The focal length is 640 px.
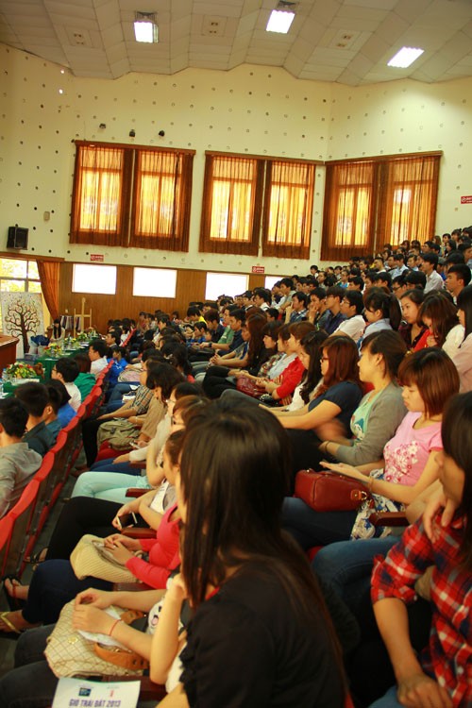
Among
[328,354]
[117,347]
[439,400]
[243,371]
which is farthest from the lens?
[117,347]

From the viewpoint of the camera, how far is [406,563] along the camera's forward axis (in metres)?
1.76

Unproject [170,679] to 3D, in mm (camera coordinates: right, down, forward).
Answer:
(-166, 823, 1622)

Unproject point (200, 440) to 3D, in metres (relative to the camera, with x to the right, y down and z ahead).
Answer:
(-0.07, 0.17, 1.26)

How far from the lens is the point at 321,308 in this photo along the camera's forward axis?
27.0ft

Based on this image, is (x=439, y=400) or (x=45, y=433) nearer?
(x=439, y=400)

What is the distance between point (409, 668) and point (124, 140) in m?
17.2

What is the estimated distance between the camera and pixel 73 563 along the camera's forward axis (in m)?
2.51

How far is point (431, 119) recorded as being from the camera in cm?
1574

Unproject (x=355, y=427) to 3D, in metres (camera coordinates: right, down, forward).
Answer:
(0.61, 0.37, 3.26)

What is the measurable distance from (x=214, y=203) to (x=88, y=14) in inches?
230

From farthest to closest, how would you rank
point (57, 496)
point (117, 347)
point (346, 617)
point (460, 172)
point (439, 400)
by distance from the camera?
point (460, 172)
point (117, 347)
point (57, 496)
point (439, 400)
point (346, 617)

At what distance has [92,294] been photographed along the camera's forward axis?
1769cm

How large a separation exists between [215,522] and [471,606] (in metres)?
0.72

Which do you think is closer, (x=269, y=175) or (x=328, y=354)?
(x=328, y=354)

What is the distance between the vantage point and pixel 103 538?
278cm

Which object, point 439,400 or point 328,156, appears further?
point 328,156

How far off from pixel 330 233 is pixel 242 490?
16900 millimetres

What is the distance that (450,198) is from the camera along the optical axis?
1550 centimetres

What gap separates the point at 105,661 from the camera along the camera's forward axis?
6.12ft

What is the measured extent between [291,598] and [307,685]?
16cm

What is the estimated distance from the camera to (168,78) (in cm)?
1709

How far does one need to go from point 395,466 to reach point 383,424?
0.36m
